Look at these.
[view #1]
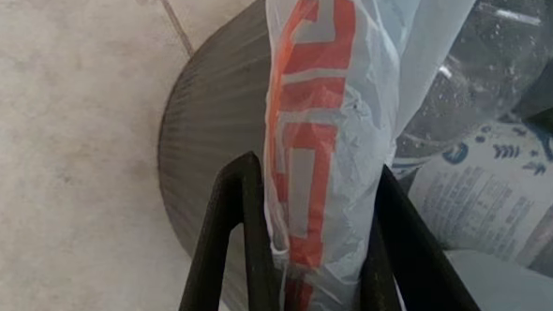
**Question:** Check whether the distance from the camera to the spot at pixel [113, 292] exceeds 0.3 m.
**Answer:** Yep

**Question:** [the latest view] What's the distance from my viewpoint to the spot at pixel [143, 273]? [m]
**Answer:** 0.381

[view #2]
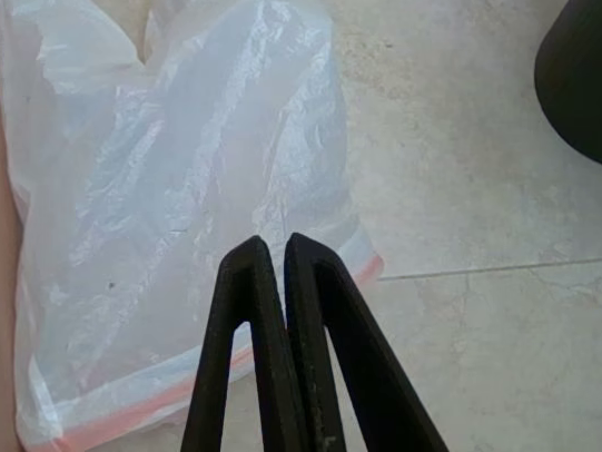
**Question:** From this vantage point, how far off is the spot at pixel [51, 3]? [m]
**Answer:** 0.626

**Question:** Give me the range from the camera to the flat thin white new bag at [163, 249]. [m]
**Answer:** 0.573

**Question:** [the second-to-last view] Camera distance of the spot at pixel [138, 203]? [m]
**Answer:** 0.383

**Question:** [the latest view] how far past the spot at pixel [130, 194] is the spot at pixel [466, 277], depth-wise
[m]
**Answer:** 0.156

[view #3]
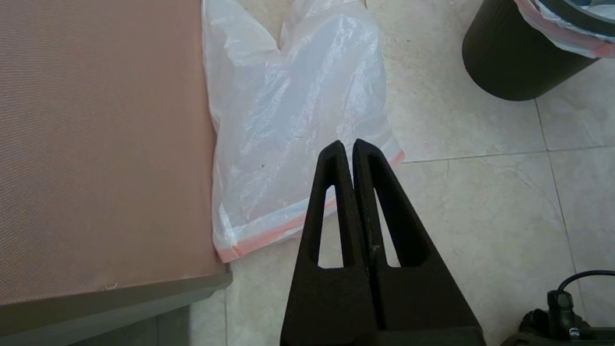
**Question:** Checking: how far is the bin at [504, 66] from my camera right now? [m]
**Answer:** 0.658

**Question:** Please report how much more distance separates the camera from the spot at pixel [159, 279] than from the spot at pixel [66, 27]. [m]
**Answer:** 0.113

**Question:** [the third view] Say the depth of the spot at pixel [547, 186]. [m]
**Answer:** 0.683

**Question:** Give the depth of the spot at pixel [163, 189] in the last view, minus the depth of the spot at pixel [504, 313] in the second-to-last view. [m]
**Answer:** -0.296

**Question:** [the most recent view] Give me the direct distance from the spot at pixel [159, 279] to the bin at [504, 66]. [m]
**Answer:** 0.639

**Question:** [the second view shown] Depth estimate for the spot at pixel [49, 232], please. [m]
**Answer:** 0.553

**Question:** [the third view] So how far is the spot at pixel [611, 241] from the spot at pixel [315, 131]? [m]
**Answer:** 0.565

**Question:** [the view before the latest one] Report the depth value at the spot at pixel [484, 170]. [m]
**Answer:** 0.769

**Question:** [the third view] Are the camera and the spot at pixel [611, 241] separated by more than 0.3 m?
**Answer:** Yep

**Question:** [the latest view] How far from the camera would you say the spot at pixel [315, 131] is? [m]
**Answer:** 0.585

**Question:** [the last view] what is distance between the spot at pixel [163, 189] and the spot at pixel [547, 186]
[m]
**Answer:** 0.654

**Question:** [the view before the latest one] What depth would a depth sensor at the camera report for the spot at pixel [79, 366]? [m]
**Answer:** 0.541

